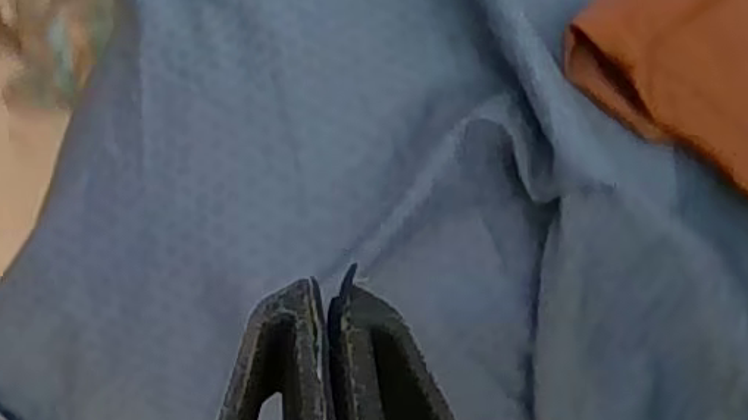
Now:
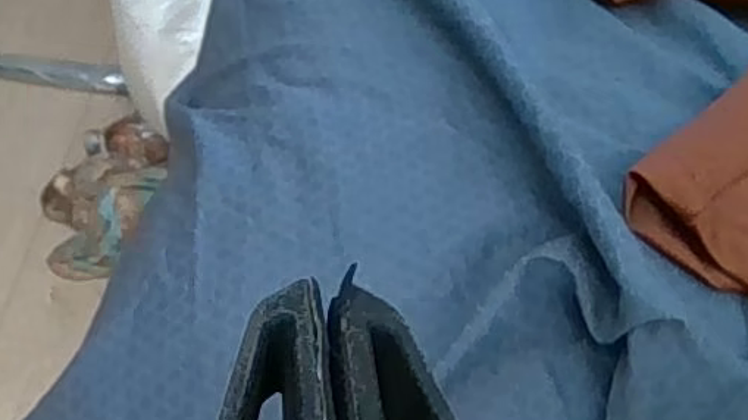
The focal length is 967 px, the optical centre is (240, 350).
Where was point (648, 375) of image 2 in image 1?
[580, 234]
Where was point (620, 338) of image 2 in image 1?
[555, 199]
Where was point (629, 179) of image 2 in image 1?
[569, 32]
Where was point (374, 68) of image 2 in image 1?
out of view
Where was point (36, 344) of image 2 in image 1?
out of view
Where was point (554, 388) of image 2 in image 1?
[493, 246]
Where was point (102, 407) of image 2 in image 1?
[62, 281]
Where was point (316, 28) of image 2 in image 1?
out of view
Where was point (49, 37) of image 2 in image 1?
out of view
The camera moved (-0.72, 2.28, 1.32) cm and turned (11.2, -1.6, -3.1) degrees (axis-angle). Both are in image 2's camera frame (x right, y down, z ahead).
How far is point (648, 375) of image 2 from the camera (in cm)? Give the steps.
Match in image 1: (580, 234)
Lens distortion: small
With the camera's turn undone = (580, 234) rotated by (-11.2, 1.6, 3.1) degrees = (611, 443)
Shift in y = 443 - 375 = 68 px
Pixels from centre = 443 - 350 = 93 px
Depth = (focal length * move down - pixels from centre * move ahead) / shift = (967 * 2.28 - 93 * 1.32) / 68 = (2204.76 - 122.76) / 68 = 2082 / 68 = 30.6 cm
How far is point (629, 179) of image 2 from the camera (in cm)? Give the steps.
Match in image 1: (569, 32)
Lens distortion: small
With the camera's turn undone = (569, 32) rotated by (-11.2, 1.6, 3.1) degrees = (596, 247)
Shift in y = 247 - 179 = 68 px
Pixels from centre = 247 - 350 = -103 px
Depth = (focal length * move down - pixels from centre * move ahead) / shift = (967 * 2.28 - (-103) * 1.32) / 68 = (2204.76 - (-135.96)) / 68 = 2340.72 / 68 = 34.4 cm
